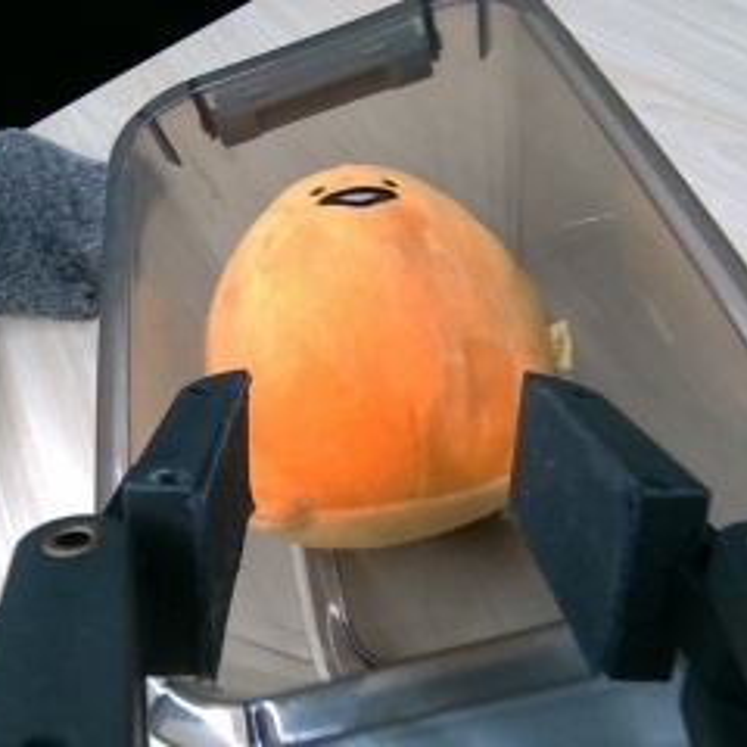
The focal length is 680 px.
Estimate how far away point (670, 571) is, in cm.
7.3
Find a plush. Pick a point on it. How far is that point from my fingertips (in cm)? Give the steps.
Where the fingertips would meet: at (370, 412), depth ≈ 11.2 cm
Plush: at (378, 334), depth ≈ 20.2 cm
Forward = object depth - fingertip depth = 20.2 - 11.2 = 9.0 cm
Right of the fingertips ≈ 0.9 cm
Down from the fingertips ≈ -1.8 cm
Distance = √(forward² + right² + down²) = √(9.0² + 0.9² + (-1.8)²) = 9.2 cm
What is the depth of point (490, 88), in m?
0.267
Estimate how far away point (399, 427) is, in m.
0.198
